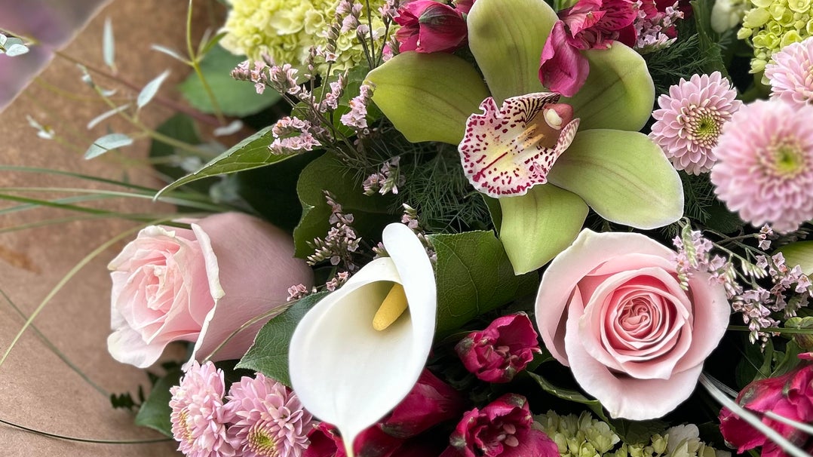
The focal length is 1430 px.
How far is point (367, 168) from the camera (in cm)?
46.8
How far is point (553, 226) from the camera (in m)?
0.44
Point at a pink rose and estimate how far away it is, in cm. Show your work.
Pixel: (199, 287)
Opposite edges: (111, 321), (294, 251)
Apparent size = √((294 − 111)² + (321 − 251)²) = 196 px
Real size ≈ 6.4 cm
Distance = focal length × real size / apparent size = 1430 × 6.4 / 196 = 46.7 cm
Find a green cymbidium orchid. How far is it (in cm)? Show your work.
Pixel: (536, 127)
Opposite edges: (397, 55), (673, 221)
Apparent size = √((673 − 397)² + (221 − 55)²) = 322 px
Real size ≈ 10.0 cm
Distance = focal length × real size / apparent size = 1430 × 10.0 / 322 = 44.4 cm
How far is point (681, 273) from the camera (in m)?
0.42
